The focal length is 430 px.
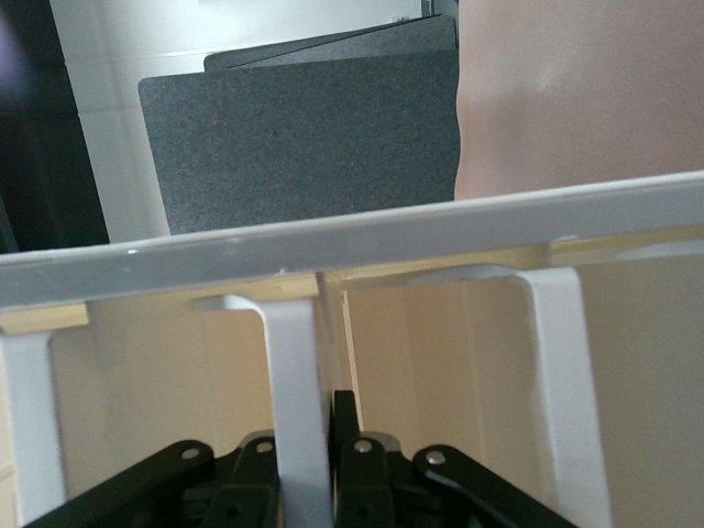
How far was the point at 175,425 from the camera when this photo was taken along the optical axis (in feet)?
0.506

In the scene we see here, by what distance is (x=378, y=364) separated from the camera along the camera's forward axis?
257 millimetres

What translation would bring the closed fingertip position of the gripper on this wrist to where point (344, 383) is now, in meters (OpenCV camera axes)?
(0.006, -0.014, 0.015)

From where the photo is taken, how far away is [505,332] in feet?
0.438

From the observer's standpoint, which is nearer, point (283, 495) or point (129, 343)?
point (283, 495)

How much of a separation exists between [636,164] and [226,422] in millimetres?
224

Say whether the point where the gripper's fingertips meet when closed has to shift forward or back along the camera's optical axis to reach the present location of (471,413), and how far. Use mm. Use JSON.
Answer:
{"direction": "forward", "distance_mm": 33}

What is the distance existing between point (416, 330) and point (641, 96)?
0.158 meters

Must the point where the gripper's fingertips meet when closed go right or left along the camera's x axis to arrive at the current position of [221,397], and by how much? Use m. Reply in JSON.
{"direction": "left", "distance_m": 0.047}

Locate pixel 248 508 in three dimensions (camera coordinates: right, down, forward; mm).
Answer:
(-22, 49, 86)

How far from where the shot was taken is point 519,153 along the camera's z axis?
1.085 feet

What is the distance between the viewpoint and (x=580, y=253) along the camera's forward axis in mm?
117

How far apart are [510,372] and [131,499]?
0.108m

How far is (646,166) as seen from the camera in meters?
0.195

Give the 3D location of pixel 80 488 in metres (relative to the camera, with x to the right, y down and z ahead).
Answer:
(-0.071, 0.057, 0.109)

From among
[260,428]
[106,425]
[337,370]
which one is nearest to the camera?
[106,425]

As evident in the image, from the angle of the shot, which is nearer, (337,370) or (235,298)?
(235,298)

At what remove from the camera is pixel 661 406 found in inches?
6.34

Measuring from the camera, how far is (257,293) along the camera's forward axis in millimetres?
110

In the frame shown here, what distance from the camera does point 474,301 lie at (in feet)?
0.546

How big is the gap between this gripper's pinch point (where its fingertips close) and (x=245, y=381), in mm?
54

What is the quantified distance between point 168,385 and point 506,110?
325 millimetres

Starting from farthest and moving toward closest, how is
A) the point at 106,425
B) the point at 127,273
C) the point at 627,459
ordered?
the point at 627,459 > the point at 106,425 > the point at 127,273

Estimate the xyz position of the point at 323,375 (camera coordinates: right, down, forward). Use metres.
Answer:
(-0.008, 0.029, 0.114)

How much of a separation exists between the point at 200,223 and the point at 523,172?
2.562 m

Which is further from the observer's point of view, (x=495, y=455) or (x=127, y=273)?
(x=495, y=455)

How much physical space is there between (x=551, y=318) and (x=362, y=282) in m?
0.056
